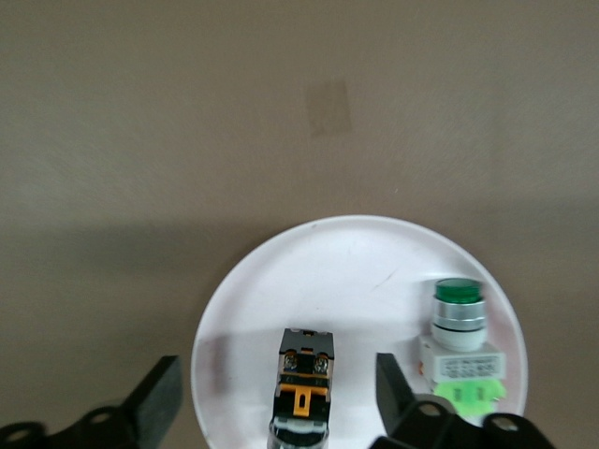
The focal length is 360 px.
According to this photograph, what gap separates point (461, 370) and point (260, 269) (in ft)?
0.393

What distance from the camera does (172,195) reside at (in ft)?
0.699

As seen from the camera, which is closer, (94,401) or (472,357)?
(472,357)

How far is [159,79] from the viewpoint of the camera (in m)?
0.207

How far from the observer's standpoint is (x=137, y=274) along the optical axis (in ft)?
0.716

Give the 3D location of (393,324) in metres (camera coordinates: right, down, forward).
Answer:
(0.053, 0.056, 0.212)

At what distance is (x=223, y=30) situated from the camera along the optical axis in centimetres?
20.3

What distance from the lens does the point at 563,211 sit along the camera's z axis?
0.675 feet

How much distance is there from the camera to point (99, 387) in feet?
0.741

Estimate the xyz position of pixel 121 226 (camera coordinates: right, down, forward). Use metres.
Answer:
(-0.108, -0.001, 0.216)

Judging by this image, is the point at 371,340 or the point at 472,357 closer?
the point at 472,357

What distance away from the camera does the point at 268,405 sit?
0.219 meters

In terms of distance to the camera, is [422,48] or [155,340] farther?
[155,340]

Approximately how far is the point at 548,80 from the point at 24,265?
0.325 meters

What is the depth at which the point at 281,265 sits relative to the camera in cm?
21.0

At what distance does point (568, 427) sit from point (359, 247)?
168mm

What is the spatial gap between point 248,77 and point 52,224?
0.147 meters
